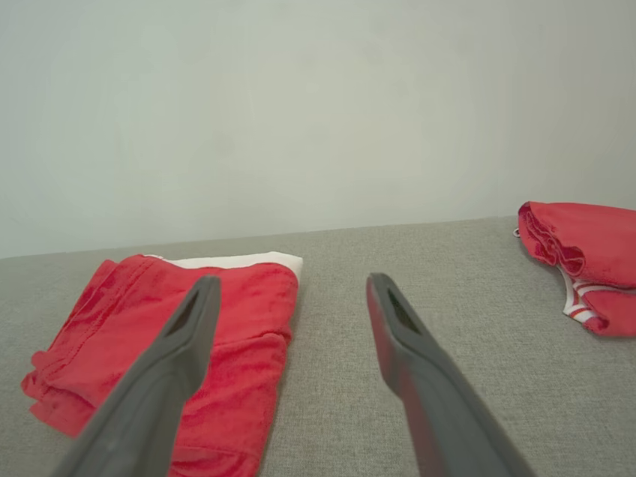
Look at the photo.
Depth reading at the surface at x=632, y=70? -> 519 millimeters from the camera.
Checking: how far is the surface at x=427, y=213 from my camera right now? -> Its depth is about 626 millimeters.
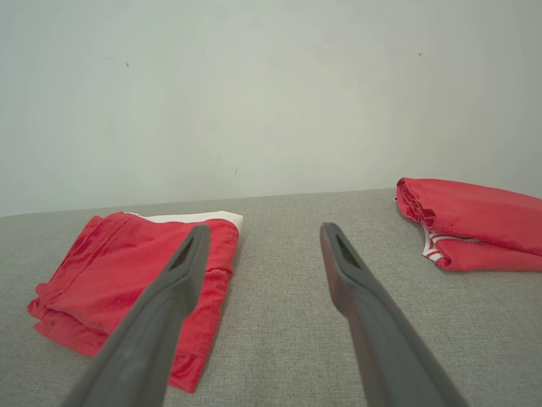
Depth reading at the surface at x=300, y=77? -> 569 millimeters from the camera.
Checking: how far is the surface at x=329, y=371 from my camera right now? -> Its depth is about 191 millimeters.
